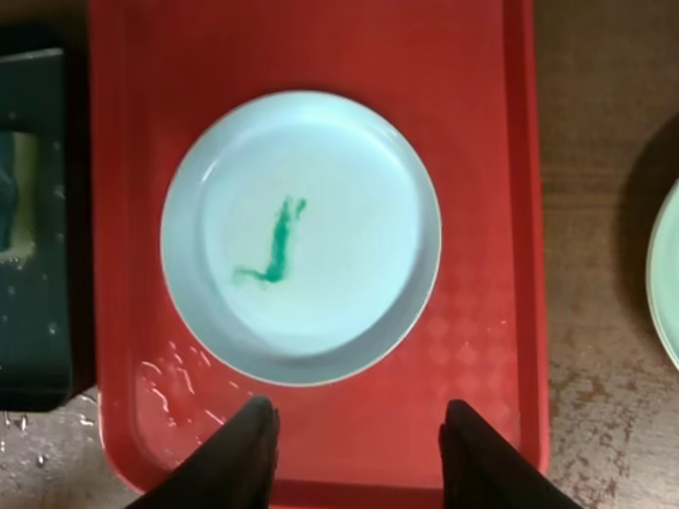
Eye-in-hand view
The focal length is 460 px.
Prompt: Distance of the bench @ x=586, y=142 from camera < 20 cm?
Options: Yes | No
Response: No

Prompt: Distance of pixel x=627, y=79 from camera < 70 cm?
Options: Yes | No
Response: Yes

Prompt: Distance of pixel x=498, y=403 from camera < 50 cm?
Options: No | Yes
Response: Yes

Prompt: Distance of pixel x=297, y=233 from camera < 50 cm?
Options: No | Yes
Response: Yes

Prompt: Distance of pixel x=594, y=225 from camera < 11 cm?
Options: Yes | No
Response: No

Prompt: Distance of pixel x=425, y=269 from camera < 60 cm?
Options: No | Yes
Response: Yes

